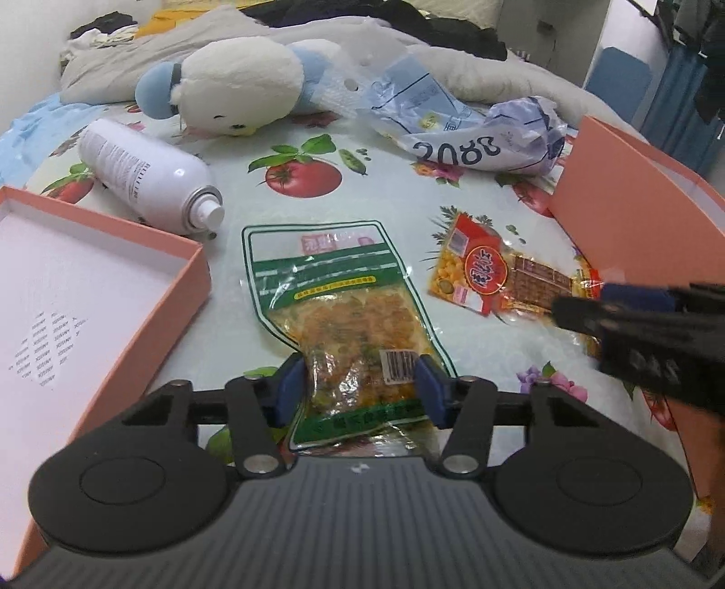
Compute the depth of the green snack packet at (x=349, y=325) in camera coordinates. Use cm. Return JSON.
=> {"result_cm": 15.8}
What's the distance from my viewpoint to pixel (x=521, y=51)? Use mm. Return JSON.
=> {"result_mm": 1566}
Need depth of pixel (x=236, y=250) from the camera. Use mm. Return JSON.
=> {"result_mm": 219}
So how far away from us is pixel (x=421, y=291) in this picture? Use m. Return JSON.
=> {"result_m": 0.216}
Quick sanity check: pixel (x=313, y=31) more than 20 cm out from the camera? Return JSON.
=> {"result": true}
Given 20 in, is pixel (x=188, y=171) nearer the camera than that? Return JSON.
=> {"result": true}
